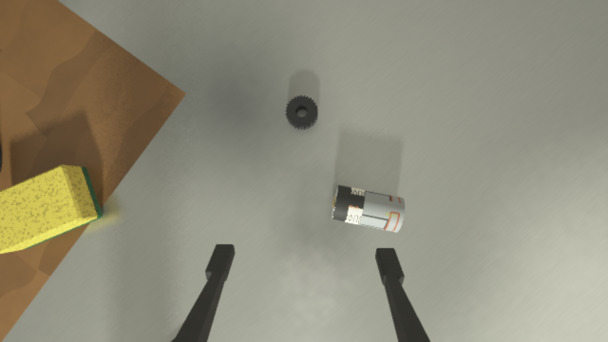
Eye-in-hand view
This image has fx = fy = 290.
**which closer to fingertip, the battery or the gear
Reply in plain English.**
The closer one is the battery.

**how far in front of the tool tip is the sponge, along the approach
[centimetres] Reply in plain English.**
Estimated 11.2 cm.

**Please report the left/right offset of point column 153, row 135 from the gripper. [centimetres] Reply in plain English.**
Looks like 16.3 cm to the left.

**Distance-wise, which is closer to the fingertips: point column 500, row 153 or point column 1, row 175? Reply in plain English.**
The answer is point column 500, row 153.

